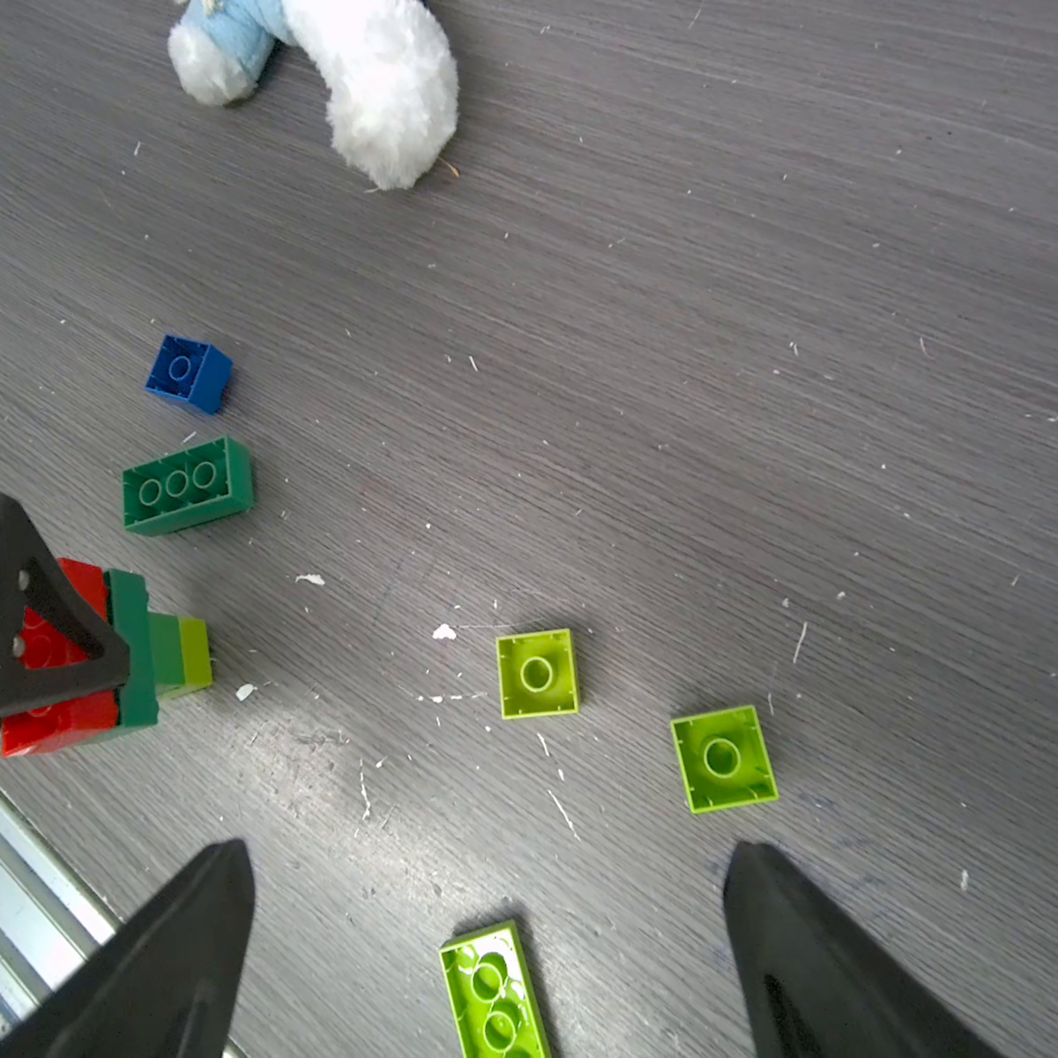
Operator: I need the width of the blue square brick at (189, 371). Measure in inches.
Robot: 1.7
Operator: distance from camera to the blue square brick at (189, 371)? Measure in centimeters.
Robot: 31.8
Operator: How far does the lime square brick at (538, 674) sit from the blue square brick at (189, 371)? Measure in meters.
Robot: 0.238
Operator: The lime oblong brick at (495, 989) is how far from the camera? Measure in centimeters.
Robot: 23.7
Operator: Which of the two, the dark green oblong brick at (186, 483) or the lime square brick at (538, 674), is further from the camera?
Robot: dark green oblong brick
